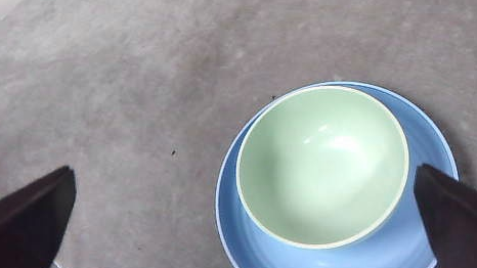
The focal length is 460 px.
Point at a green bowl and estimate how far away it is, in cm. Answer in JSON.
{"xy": [323, 158], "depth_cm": 41.5}
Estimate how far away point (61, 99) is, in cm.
60.4
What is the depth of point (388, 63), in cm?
45.5
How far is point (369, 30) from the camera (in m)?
0.486
